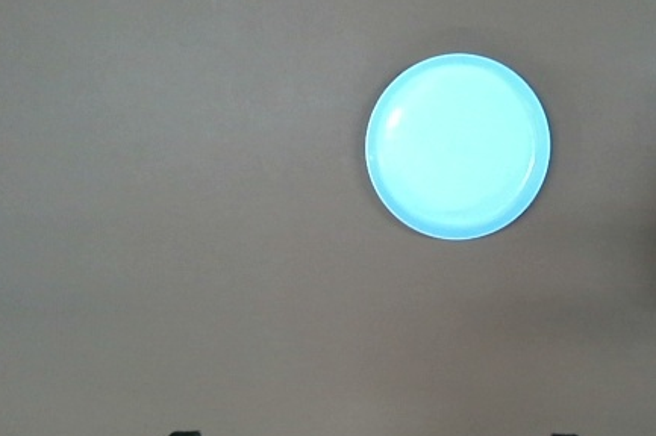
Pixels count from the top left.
object width the light blue plate (centimetres) = 19
